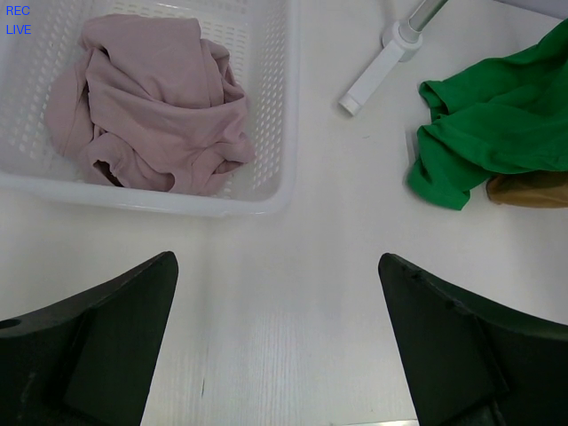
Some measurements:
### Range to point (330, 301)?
406 millimetres

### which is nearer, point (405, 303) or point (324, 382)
point (405, 303)

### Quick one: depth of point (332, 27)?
534 millimetres

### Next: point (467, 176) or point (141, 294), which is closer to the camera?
point (141, 294)

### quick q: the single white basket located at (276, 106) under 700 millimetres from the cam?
yep

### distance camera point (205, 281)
376 millimetres

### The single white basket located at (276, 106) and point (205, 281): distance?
203 millimetres

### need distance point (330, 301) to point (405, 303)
293 millimetres

